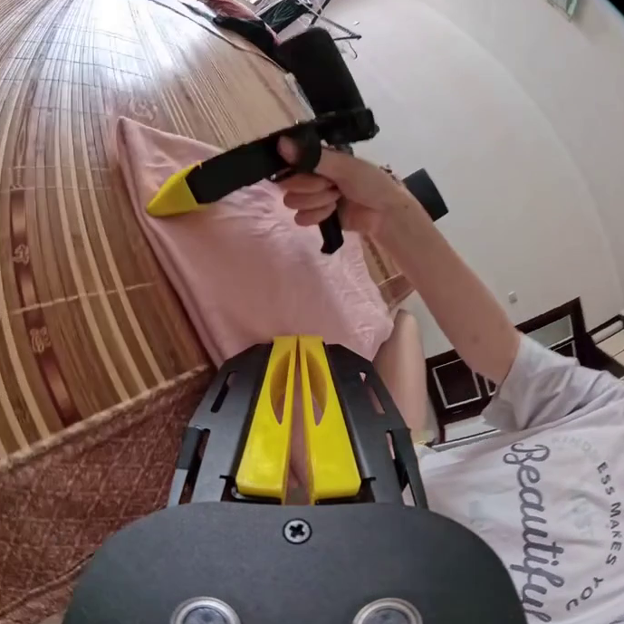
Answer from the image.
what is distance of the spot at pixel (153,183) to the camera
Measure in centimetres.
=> The camera is 20.7 cm from the spot at pixel (153,183).
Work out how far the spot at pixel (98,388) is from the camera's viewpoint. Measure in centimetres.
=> Somewhere near 12.8 cm.
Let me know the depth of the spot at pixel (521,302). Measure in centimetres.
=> Maybe 281.8 cm.
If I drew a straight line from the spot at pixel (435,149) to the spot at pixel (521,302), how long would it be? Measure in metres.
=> About 2.284 m, straight-line.
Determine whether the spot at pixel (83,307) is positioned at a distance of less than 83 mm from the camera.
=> No
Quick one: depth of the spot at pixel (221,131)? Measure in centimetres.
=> 35.3 cm.
